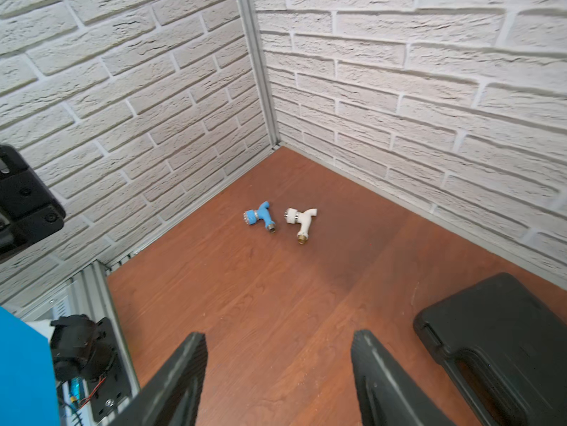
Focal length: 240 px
The depth at the spot at column 175, row 127 is 70.7 cm.
The distance from the camera to the spot at column 281, row 154 is 87.6 cm.
The camera's distance to the black case at pixel column 522, row 343 comes out to 36.9 cm.
Relative to the camera, the spot at column 91, row 225 sits at a depth of 67.9 cm.
The Euclidean distance from the black case at pixel column 522, row 343 to the spot at column 175, row 127 measures 87.4 cm.
In this photo, of the spot at column 73, row 226 and the spot at column 61, row 67, the one closer to the camera is the spot at column 61, row 67.
From the camera, the spot at column 323, row 86 is more distant than the spot at column 345, row 401 by 23.6 cm.
